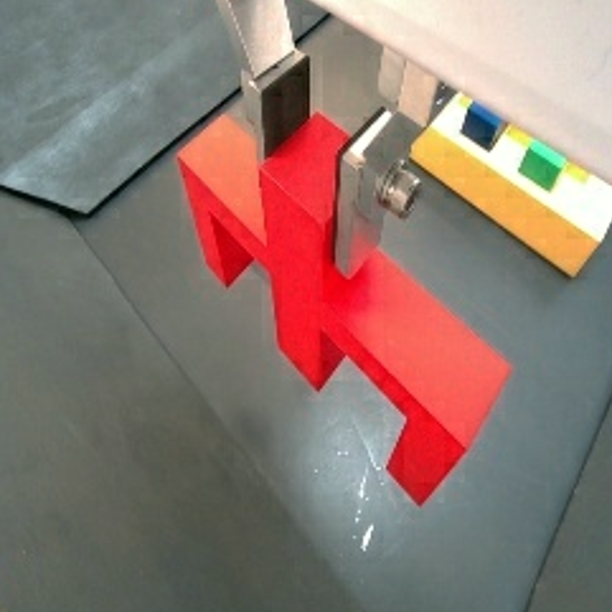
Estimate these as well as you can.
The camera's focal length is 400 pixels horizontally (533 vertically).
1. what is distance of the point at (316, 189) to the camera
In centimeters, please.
13.5 centimeters
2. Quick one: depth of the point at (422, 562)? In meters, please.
0.341 meters
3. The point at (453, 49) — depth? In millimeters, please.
67 millimeters
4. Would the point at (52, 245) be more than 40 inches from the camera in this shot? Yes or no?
no
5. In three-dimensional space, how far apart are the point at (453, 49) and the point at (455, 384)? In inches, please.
3.8 inches
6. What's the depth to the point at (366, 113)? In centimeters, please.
56.4 centimeters
